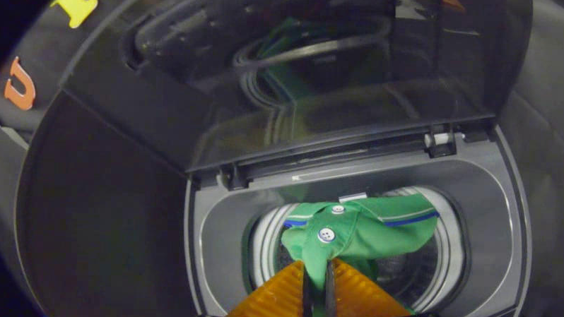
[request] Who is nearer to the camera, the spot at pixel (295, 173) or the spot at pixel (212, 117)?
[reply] spot at pixel (212, 117)
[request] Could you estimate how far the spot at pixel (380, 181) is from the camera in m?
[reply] 0.226
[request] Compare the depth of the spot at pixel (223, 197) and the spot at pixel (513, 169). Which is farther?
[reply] spot at pixel (223, 197)
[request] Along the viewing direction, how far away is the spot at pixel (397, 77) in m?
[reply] 0.148
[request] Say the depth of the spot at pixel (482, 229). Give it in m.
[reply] 0.160
